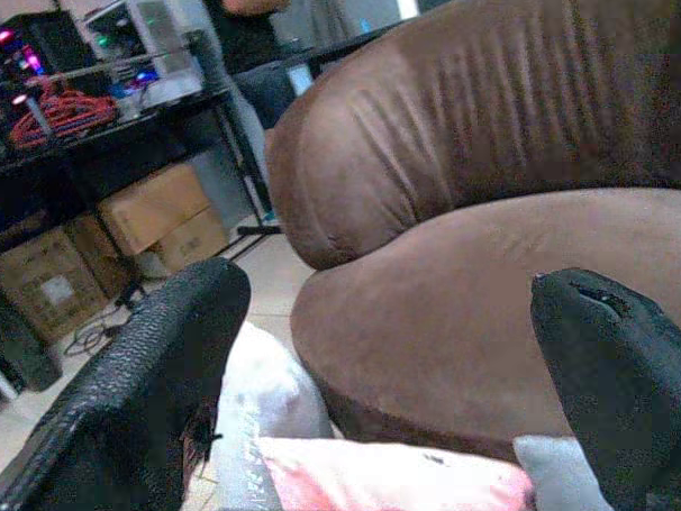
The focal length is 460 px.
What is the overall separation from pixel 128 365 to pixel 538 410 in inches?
17.64

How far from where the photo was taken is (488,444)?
45.4 cm

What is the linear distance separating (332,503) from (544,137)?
2.165 ft

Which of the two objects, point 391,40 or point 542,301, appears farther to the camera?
point 391,40

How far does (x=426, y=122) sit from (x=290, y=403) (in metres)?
0.557

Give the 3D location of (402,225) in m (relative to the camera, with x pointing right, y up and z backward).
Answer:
(0.118, 0.057, -0.859)

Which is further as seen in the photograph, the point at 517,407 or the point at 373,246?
the point at 373,246

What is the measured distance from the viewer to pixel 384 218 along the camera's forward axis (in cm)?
83.1

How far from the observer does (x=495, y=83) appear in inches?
31.30

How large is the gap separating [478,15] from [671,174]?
1.401 feet

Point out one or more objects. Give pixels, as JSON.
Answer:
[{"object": "person", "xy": [250, 27]}]

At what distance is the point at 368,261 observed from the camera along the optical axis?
770 mm

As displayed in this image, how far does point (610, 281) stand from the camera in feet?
0.262

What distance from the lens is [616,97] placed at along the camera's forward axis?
2.315ft

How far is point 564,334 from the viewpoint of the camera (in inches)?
3.35

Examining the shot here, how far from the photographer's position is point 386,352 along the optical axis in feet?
1.801

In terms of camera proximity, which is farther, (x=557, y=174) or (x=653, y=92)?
(x=557, y=174)

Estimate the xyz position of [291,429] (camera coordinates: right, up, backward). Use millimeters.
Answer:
(-59, -209, -551)
